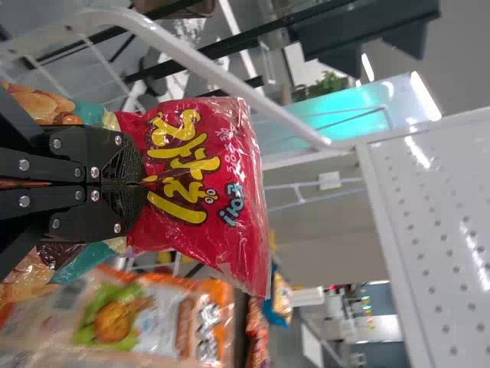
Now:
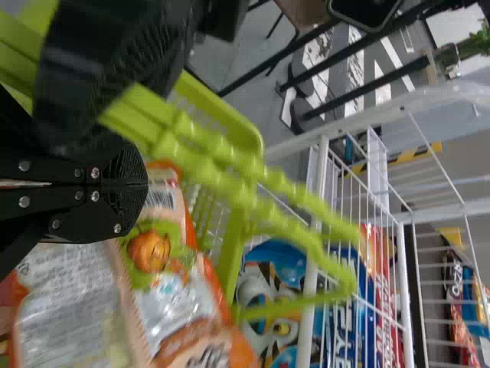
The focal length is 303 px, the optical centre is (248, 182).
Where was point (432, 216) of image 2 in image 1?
hidden
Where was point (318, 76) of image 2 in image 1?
[175, 78]
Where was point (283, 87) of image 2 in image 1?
[131, 77]
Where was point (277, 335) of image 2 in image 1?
out of view
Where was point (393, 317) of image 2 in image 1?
hidden
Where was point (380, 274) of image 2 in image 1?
hidden
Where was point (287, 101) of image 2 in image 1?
[133, 94]
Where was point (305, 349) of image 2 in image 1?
out of view
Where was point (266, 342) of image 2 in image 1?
out of view
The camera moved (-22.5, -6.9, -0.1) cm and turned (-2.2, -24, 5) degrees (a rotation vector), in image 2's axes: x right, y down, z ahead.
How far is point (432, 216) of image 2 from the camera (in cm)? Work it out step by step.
Match in image 1: hidden, so can't triangulate
Depth by eye: about 49.4 cm
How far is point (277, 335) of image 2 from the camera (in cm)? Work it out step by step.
Match in image 1: out of view, so can't triangulate
Depth by eye: about 41.8 cm
